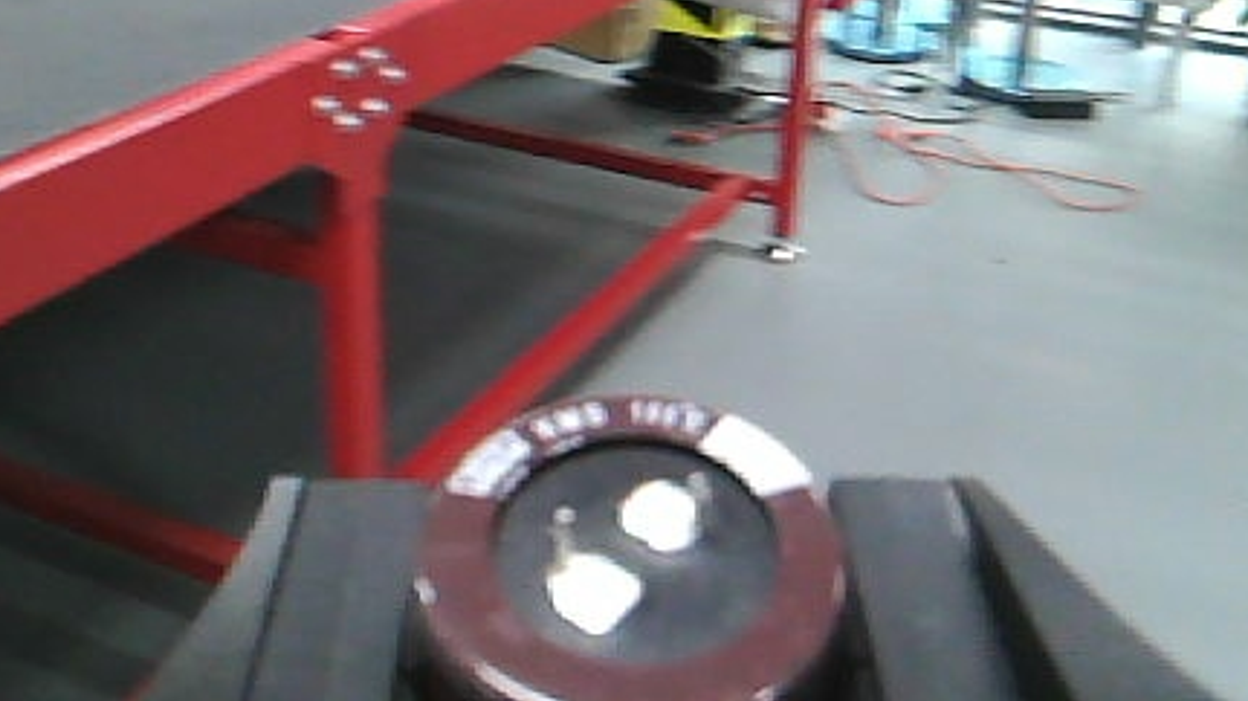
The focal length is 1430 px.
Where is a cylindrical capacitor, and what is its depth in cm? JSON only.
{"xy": [629, 586], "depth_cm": 9.9}
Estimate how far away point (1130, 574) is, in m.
1.736
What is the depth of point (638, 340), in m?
2.289
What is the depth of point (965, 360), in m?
2.230
